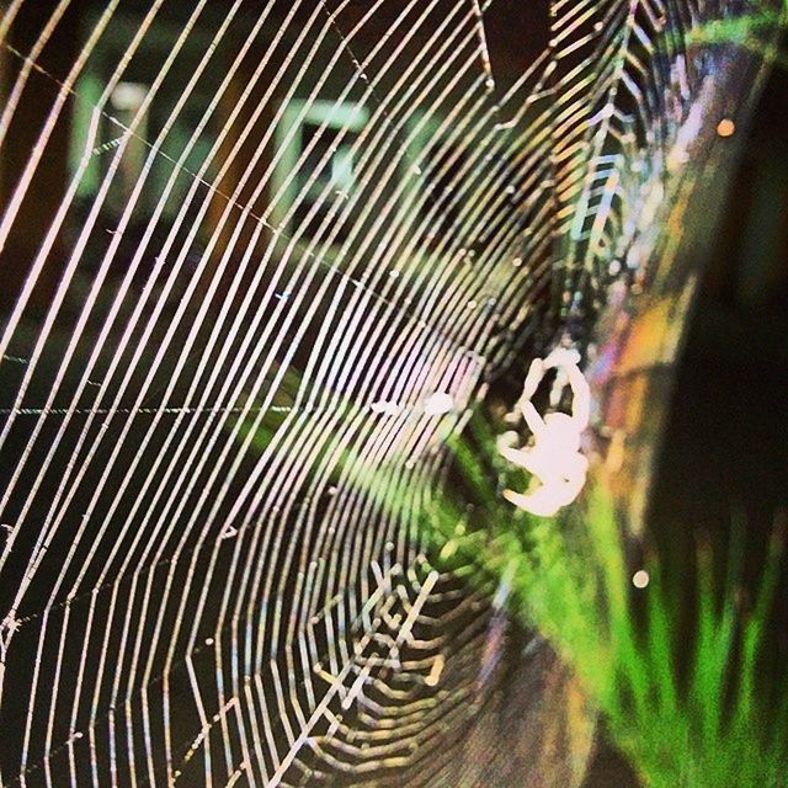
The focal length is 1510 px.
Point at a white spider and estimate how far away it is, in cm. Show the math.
Position in the image: (550, 438)
Edge pixels: (542, 516), (563, 349)
Span in the image = sqrt((563 - 542)^2 + (516 - 349)^2) = 168 px
True span ≈ 2.6 cm
Depth = focal length * true span / span in the image = 1510 * 2.6 / 168 = 23.4 cm
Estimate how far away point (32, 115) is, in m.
0.171
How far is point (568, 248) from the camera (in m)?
0.253
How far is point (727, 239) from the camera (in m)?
0.279
